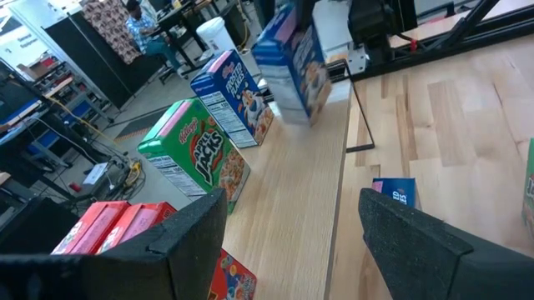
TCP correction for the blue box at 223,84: 7 centimetres to the left, 2 centimetres up
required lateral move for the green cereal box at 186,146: Left
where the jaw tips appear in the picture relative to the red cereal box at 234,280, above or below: Above
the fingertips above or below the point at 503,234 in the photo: Above
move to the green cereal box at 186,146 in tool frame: 10 centimetres to the left, 3 centimetres down, 16 centimetres forward
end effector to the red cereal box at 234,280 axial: 7 centimetres
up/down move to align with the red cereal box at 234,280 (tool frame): 12 centimetres down
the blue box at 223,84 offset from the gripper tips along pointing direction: 25 centimetres
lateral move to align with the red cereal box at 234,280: 4 centimetres to the left
